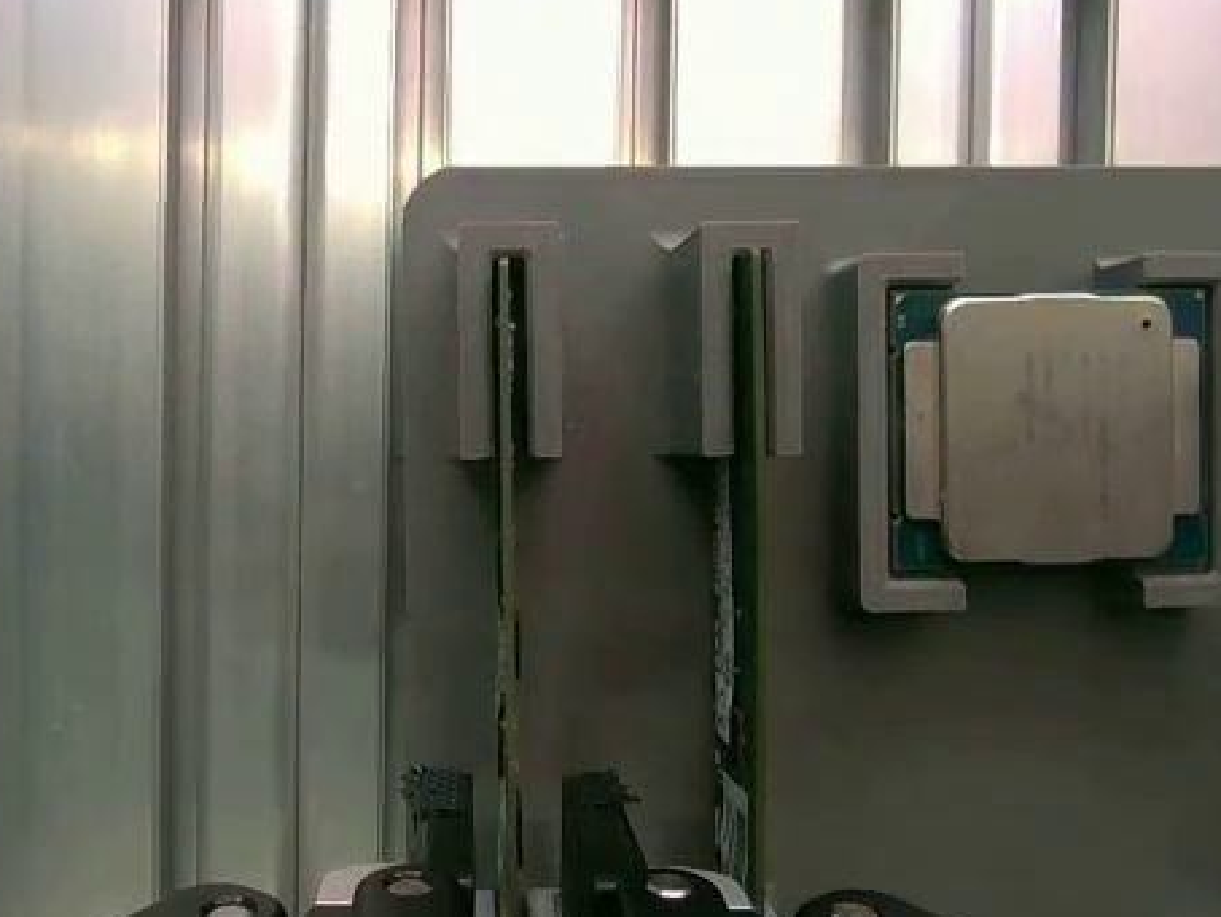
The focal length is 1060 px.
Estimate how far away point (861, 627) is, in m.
0.182
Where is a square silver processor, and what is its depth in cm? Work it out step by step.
Location: (1058, 380)
Edge pixels: (1042, 297), (1042, 563)
Size in the image = 563 - 297 = 266 px
Physical size ≈ 4.3 cm
Depth = focal length × physical size / size in the image = 1060 × 4.3 / 266 = 17.1 cm
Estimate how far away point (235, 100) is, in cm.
18.7
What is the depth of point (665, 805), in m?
0.181
